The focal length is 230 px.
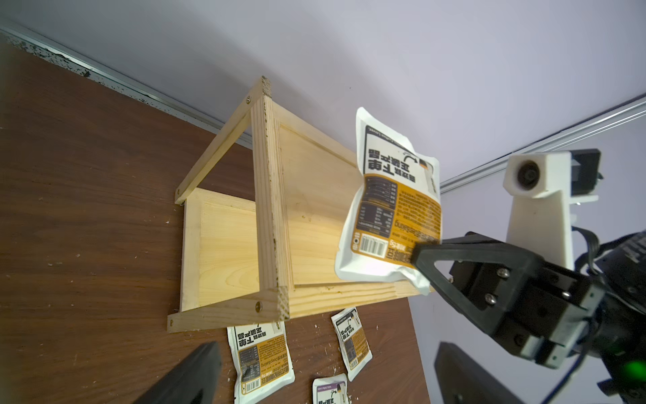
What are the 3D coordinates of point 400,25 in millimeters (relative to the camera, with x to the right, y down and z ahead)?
(107, -251, 315)

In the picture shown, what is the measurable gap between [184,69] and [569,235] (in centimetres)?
48.5

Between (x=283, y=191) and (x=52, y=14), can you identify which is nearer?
(x=283, y=191)

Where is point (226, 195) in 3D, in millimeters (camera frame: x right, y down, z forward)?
(-154, -33, 359)

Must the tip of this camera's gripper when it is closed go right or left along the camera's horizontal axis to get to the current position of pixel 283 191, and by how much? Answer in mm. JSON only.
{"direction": "left", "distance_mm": 31}

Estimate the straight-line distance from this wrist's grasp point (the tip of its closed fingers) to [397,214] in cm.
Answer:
10.2

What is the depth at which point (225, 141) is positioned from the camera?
22.7 cm

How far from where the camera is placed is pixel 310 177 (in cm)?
22.0

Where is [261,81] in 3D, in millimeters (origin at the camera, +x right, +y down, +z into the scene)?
(-51, -105, 187)

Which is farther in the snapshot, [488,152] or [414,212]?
[488,152]

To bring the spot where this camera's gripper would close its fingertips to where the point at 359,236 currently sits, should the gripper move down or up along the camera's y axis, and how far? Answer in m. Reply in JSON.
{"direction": "up", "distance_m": 0.038}

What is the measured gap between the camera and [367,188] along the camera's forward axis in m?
0.160

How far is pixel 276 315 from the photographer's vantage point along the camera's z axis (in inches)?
5.33

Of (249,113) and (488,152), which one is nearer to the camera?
(249,113)

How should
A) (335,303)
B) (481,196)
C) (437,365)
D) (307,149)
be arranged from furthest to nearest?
1. (481,196)
2. (307,149)
3. (335,303)
4. (437,365)

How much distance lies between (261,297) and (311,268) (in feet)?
0.165

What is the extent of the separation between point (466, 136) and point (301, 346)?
0.584 metres

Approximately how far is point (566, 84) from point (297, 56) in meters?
0.518

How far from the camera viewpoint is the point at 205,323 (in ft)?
0.664

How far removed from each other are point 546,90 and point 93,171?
0.763 meters

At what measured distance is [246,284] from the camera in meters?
0.343

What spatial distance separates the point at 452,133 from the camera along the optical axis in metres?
0.540

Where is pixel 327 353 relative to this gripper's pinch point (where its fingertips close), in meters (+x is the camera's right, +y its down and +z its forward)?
(0.009, 0.197, 0.349)

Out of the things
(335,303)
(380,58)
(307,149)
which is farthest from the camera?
(380,58)

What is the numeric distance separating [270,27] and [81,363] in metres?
0.419

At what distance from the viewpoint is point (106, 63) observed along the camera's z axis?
0.328 m

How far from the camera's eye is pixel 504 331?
16.1 cm
